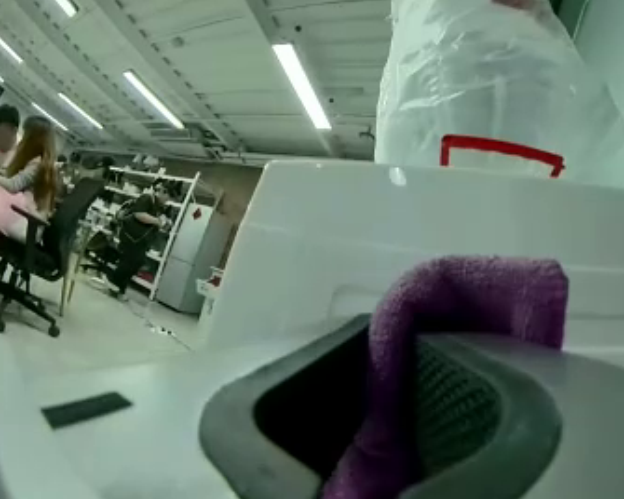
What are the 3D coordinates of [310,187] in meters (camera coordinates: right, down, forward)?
(-0.002, -0.037, 0.169)

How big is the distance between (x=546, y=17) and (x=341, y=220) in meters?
0.311

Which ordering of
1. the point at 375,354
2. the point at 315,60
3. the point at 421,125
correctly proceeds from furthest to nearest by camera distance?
the point at 315,60 > the point at 421,125 > the point at 375,354

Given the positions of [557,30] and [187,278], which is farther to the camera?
[187,278]

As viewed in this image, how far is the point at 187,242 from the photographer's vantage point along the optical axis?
4.003 m

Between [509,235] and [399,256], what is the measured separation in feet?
0.186

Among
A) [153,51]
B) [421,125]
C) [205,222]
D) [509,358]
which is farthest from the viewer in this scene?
[205,222]

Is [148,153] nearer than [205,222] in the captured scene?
No

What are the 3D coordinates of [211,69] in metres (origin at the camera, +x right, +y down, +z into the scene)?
(-1.334, -2.061, 3.009)

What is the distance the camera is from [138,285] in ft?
13.775

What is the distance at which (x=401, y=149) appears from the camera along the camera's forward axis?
25.0 centimetres

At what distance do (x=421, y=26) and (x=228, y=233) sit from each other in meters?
4.370

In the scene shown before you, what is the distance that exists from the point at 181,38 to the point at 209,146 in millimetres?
2111

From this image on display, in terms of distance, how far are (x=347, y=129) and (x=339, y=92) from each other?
63.0 centimetres

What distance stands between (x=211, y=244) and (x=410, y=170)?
4.227 metres

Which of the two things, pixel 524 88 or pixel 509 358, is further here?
pixel 524 88

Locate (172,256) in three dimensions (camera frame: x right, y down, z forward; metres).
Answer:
(-1.948, 0.143, 4.027)

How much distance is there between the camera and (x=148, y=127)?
4.776 meters

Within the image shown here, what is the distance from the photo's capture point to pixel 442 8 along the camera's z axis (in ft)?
0.671

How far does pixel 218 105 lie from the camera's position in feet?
12.237

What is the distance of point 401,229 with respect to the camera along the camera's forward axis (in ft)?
0.462

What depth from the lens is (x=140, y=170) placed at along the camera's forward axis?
5.139 meters

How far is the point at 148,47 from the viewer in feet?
9.242
